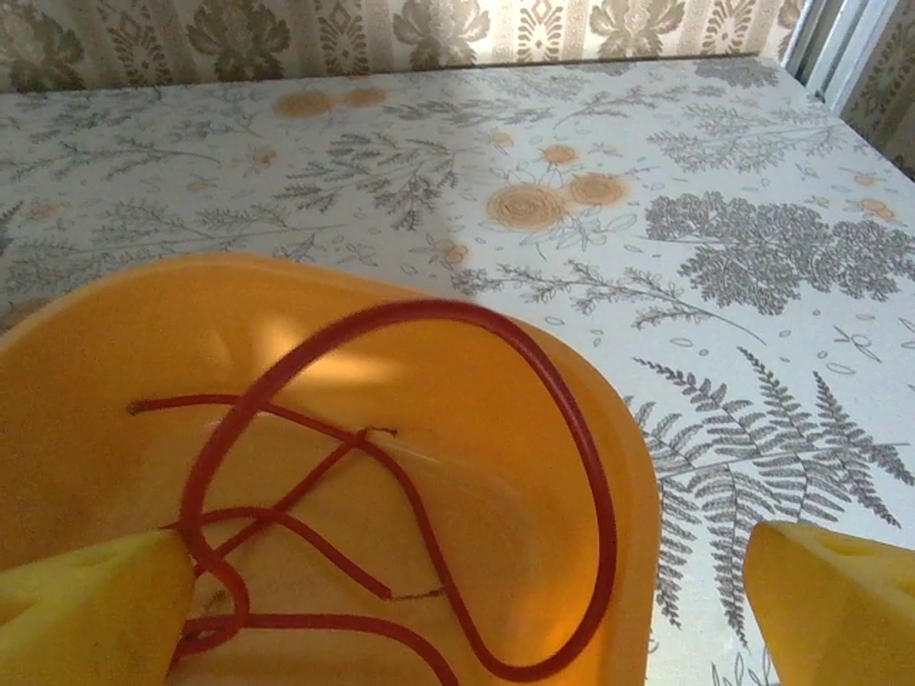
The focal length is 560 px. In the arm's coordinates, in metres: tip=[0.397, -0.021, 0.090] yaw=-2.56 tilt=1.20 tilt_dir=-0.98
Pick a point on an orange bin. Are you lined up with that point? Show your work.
Orange bin: pixel (93, 472)
Going straight down, the gripper lands at: (471, 664)
Offset right in the image ≈ -0.112 m
Offset up in the image ≈ 0.048 m
Image right, in the arm's axes = (cos(yaw), sin(yaw)) = (cos(-2.56), sin(-2.56)) = (-0.836, -0.549)
Image up, in the arm's axes = (-sin(yaw), cos(yaw)) = (0.549, -0.836)
Move = offset right * image right + offset up * image up = -0.112 * (-0.836, -0.549) + 0.048 * (0.549, -0.836) = (0.120, 0.021) m
Target = tip + move = (0.397, -0.021) + (0.120, 0.021) = (0.517, 0.000) m
Distance to move = sqrt(0.120^2 + 0.021^2) = 0.122 m
Lined up (within 0.02 m)? 0.122 >= 0.02, so no
